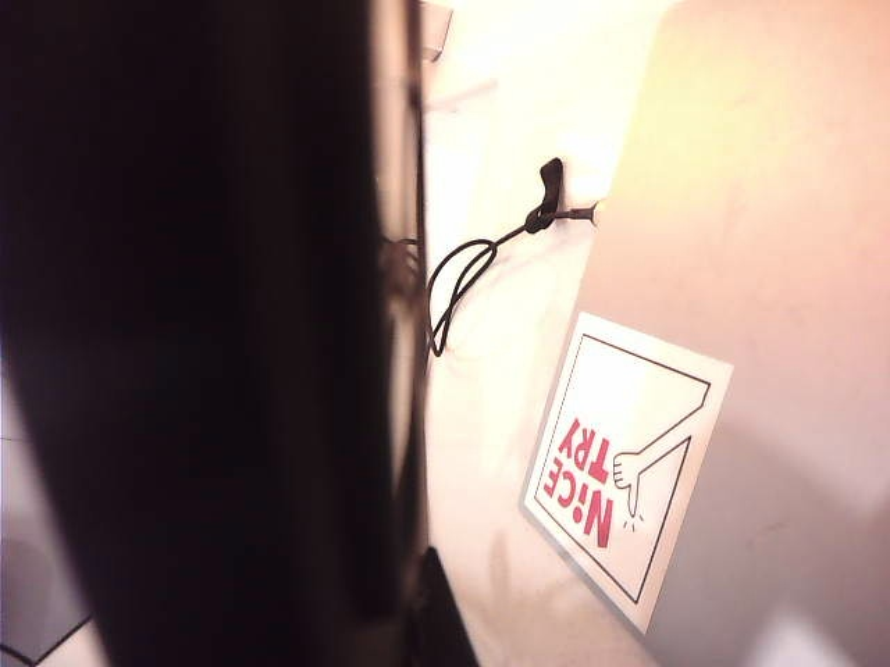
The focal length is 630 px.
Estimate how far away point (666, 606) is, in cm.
19.8
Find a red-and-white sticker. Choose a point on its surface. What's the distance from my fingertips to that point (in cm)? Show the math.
Where the fingertips would meet: at (393, 577), depth ≈ 9.6 cm
Red-and-white sticker: at (634, 406), depth ≈ 23.0 cm
Forward = object depth - fingertip depth = 23.0 - 9.6 = 13.4 cm
Right of the fingertips ≈ 7.5 cm
Down from the fingertips ≈ -1.0 cm
Distance = √(forward² + right² + down²) = √(13.4² + 7.5² + (-1.0)²) = 15.4 cm
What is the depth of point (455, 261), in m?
0.49
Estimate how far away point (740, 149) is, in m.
0.21
